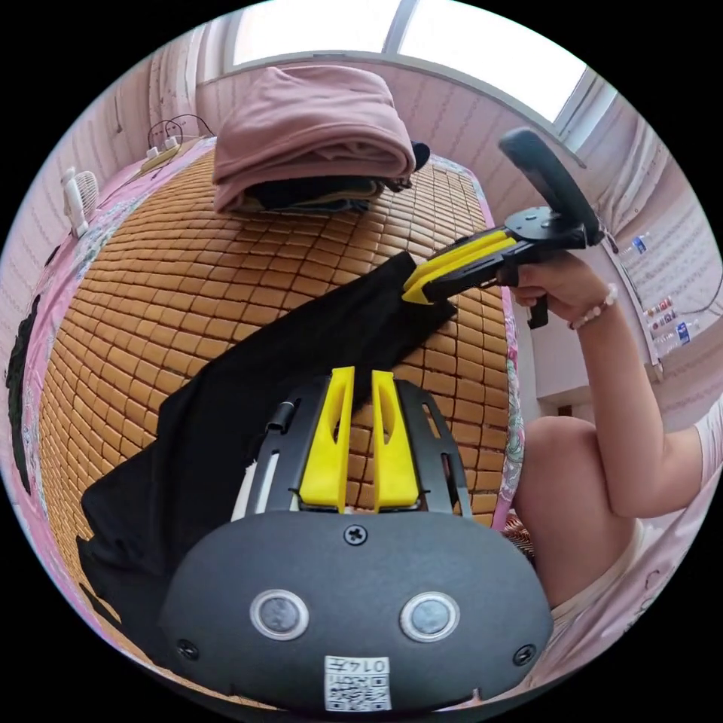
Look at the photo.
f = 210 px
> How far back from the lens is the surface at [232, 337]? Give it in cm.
21.1 centimetres or so.
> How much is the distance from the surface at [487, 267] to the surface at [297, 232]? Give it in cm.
Just about 26.3 centimetres.
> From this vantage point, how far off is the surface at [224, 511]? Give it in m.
Somewhere near 0.148 metres.
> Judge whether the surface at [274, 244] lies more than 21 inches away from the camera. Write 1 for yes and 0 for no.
0
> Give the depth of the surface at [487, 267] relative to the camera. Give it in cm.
I'd say 14.9 centimetres.
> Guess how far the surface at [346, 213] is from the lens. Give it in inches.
I'd say 11.5 inches.
